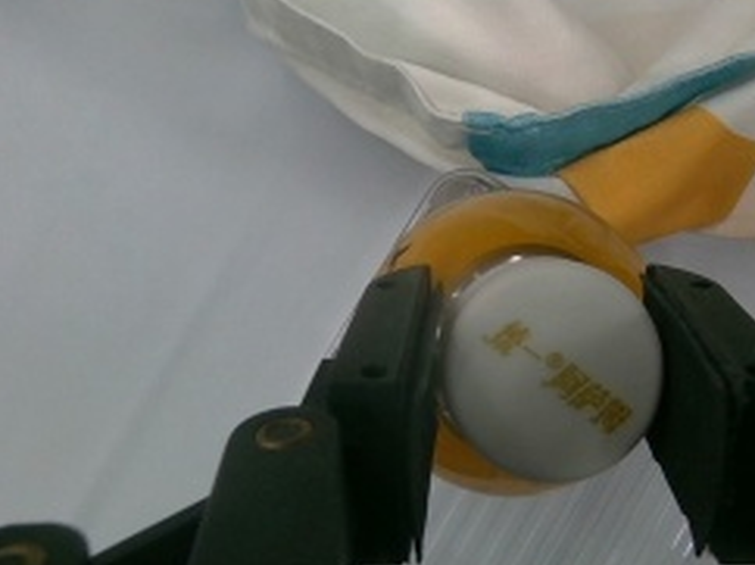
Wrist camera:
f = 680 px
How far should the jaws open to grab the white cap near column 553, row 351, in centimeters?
2.9 centimeters
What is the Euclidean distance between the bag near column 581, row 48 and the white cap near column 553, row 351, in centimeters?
13.0 centimeters
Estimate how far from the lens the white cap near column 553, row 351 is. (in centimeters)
9.0 centimeters
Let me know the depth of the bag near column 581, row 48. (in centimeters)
19.4 centimeters
